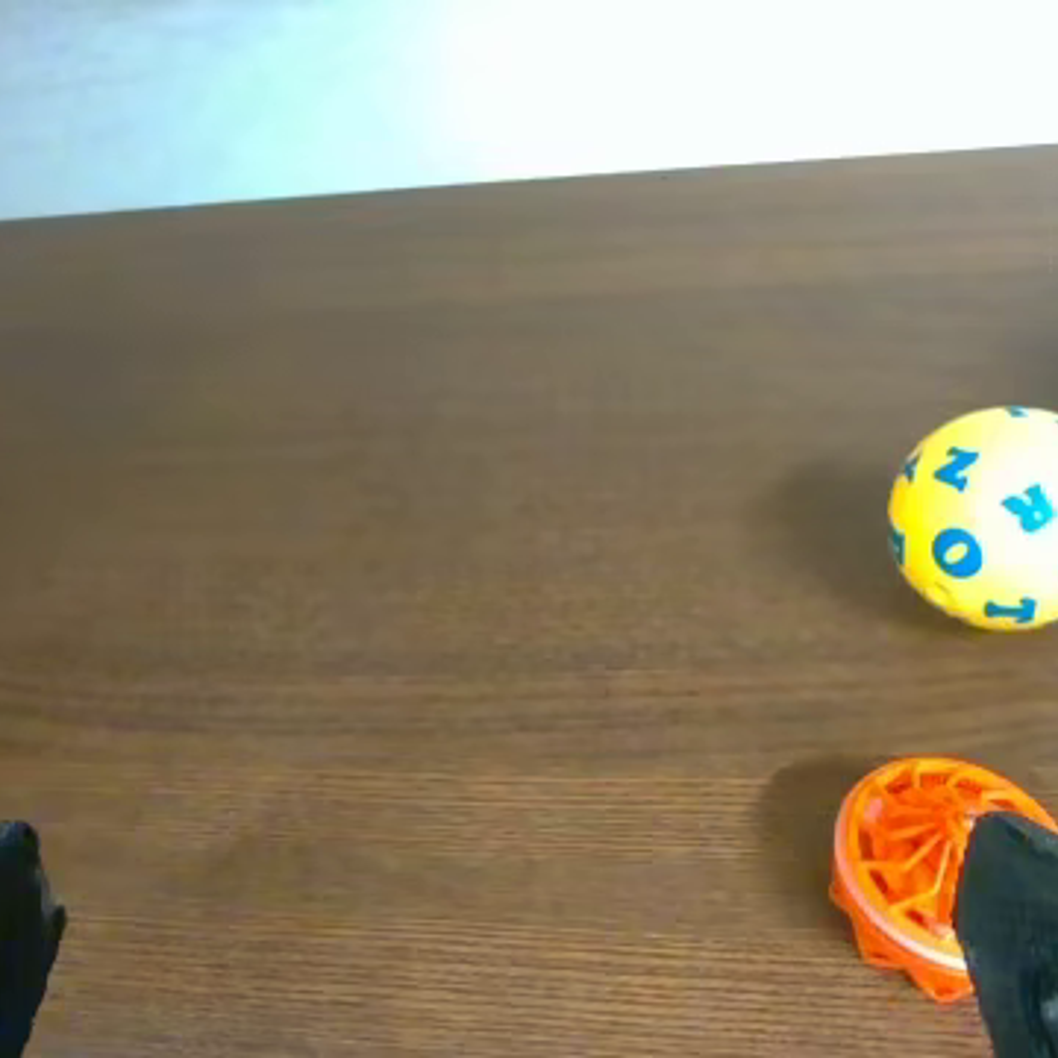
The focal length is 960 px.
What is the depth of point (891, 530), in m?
0.29
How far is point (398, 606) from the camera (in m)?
0.33
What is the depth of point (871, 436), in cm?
36.8
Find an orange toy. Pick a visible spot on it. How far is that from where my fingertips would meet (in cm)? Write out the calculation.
Where the fingertips would meet: at (507, 869), depth ≈ 9.5 cm
Orange toy: at (912, 806), depth ≈ 22.5 cm
Forward = object depth - fingertip depth = 22.5 - 9.5 = 13.0 cm
Right of the fingertips ≈ 9.5 cm
Down from the fingertips ≈ 3.1 cm
Total distance = √(forward² + right² + down²) = √(13.0² + 9.5² + 3.1²) = 16.4 cm
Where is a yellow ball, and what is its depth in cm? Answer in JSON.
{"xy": [1012, 495], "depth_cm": 25.3}
